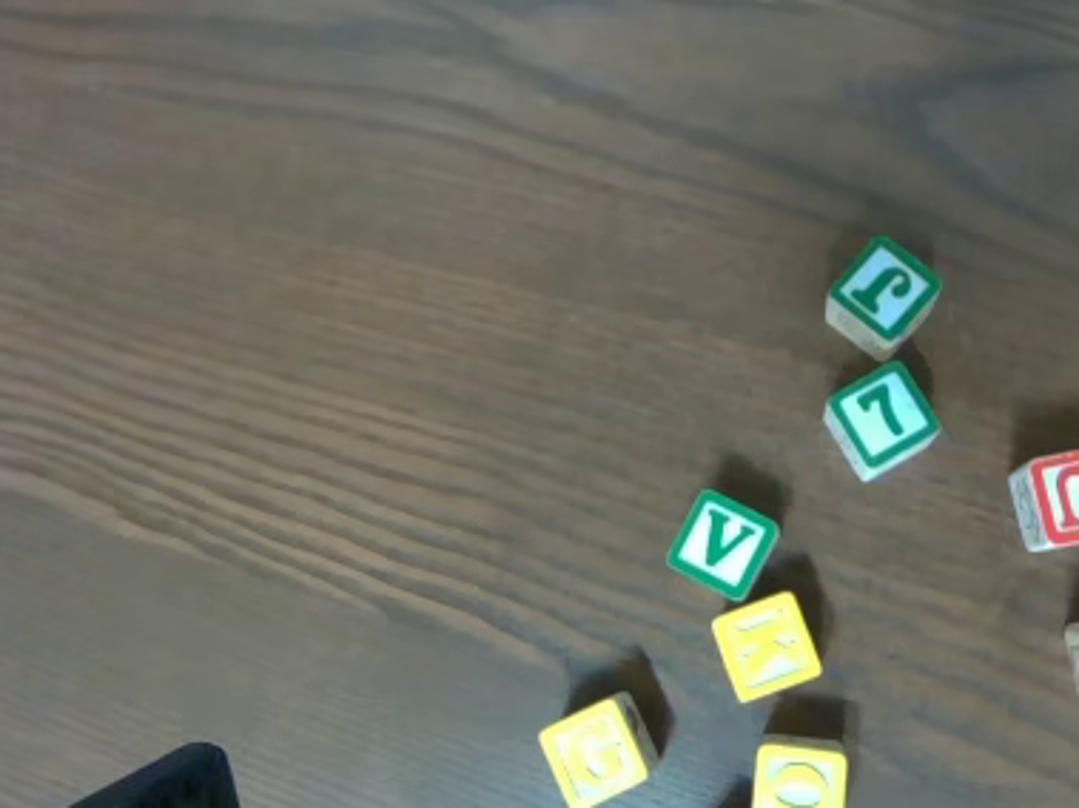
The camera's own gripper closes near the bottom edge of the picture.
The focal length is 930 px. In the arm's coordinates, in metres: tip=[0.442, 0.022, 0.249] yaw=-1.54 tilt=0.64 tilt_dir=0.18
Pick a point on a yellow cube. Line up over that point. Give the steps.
Yellow cube: pixel (764, 638)
Spot straight below the gripper: (733, 691)
Gap right in the image ≈ 0.011 m
Gap up in the image ≈ 0.018 m
Image right, in the arm's axes = (cos(yaw), sin(yaw)) = (cos(-1.54), sin(-1.54)) = (0.031, -1.000)
Image up, in the arm's axes = (-sin(yaw), cos(yaw)) = (1.000, 0.031)
Move = gap right · image right + gap up · image up = 0.011 · (0.031, -1.000) + 0.018 · (1.000, 0.031) = (0.018, -0.010) m
New position = tip + move = (0.442, 0.022) + (0.018, -0.010) = (0.460, 0.012) m
Length of the move = √(0.018² + (-0.010)²) = 0.021 m
Lined up to begin with (within 0.02 m)? 0.021 ≥ 0.02, so no
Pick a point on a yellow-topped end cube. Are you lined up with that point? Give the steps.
Yellow-topped end cube: pixel (593, 743)
Spot straight below the gripper: (733, 691)
Gap right in the image ≈ -0.049 m
Gap up in the image ≈ -0.019 m
Image right, in the arm's axes = (cos(yaw), sin(yaw)) = (cos(-1.54), sin(-1.54)) = (0.031, -1.000)
Image up, in the arm's axes = (-sin(yaw), cos(yaw)) = (1.000, 0.031)
Move = gap right · image right + gap up · image up = -0.049 · (0.031, -1.000) + (-0.019) · (1.000, 0.031) = (-0.021, 0.048) m
New position = tip + move = (0.442, 0.022) + (-0.021, 0.048) = (0.421, 0.070) m
Length of the move = √((-0.021)² + 0.048²) = 0.052 m
Lined up (within 0.02 m)? 0.052 ≥ 0.02, so no
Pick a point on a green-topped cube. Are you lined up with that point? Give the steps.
Green-topped cube: pixel (878, 413)
Spot straight below the gripper: (733, 691)
Gap right in the image ≈ 0.050 m
Gap up in the image ≈ 0.096 m
Image right, in the arm's axes = (cos(yaw), sin(yaw)) = (cos(-1.54), sin(-1.54)) = (0.031, -1.000)
Image up, in the arm's axes = (-sin(yaw), cos(yaw)) = (1.000, 0.031)
Move = gap right · image right + gap up · image up = 0.050 · (0.031, -1.000) + 0.096 · (1.000, 0.031) = (0.098, -0.047) m
New position = tip + move = (0.442, 0.022) + (0.098, -0.047) = (0.540, -0.025) m
Length of the move = √(0.098² + (-0.047)²) = 0.109 m
Lined up (within 0.02 m)? 0.109 ≥ 0.02, so no
